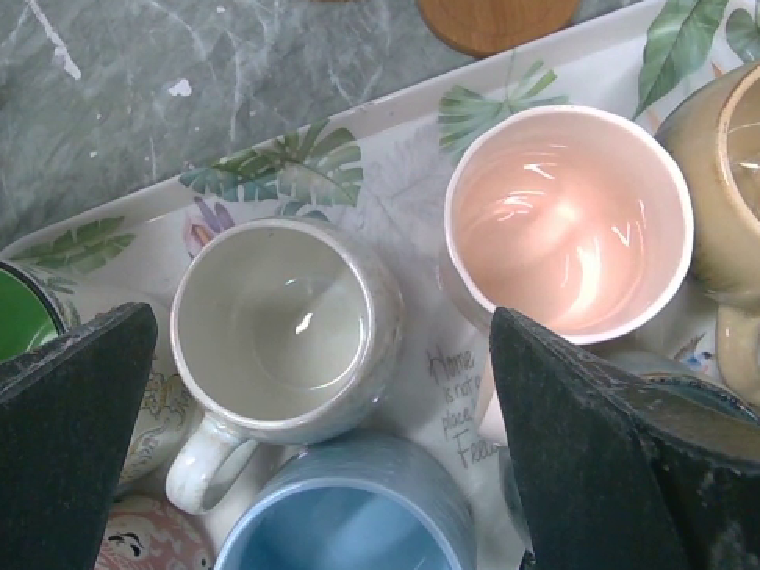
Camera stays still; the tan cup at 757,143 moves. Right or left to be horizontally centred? Left
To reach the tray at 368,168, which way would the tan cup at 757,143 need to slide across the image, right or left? Left
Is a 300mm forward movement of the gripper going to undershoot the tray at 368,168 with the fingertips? No
